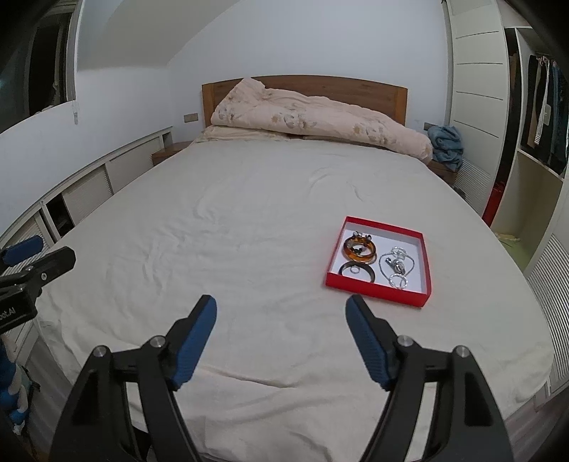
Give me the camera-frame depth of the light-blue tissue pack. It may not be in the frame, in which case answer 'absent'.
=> absent
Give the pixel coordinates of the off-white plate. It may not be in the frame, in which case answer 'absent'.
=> absent
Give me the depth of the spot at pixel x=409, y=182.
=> It's about 819 mm away.
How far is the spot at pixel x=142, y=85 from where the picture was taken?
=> I'd say 1253 mm.
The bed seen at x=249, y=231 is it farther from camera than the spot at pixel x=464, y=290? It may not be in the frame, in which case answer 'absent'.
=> Yes
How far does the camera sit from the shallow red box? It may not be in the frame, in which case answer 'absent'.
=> Close to 359 mm.
